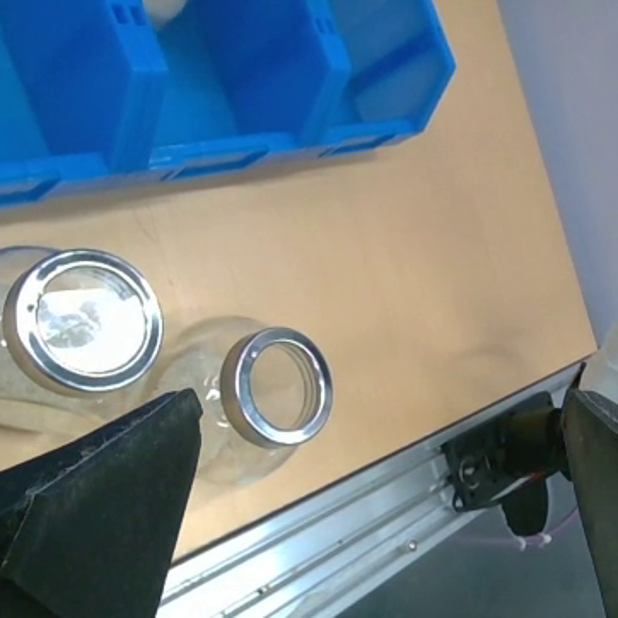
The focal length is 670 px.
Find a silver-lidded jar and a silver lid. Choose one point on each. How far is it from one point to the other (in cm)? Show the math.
Silver-lidded jar: at (40, 343), depth ~ 28.7 cm
Silver lid: at (244, 413), depth ~ 35.5 cm
Difference across the image ~ 8.2 cm
Depth difference = 35.5 - 28.7 = 6.8 cm
Straight-line distance = sqrt(difference across the image**2 + depth difference**2) = sqrt(8.2**2 + 6.8**2) = 10.7 cm
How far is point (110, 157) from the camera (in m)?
0.371
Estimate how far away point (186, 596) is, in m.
0.423
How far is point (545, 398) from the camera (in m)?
0.755
